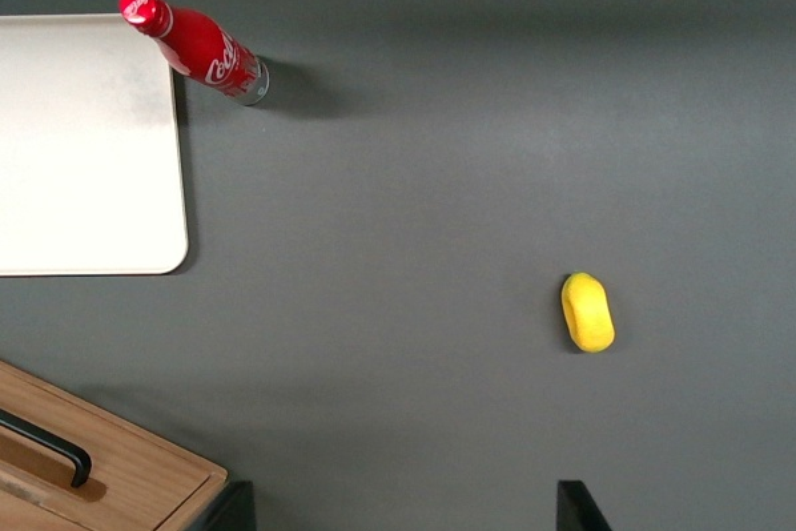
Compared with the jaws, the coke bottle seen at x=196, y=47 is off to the left.
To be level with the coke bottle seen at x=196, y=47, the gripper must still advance 28 centimeters.
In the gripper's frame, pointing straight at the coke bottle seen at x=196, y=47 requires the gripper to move up.
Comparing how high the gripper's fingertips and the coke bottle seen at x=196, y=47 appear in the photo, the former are lower.
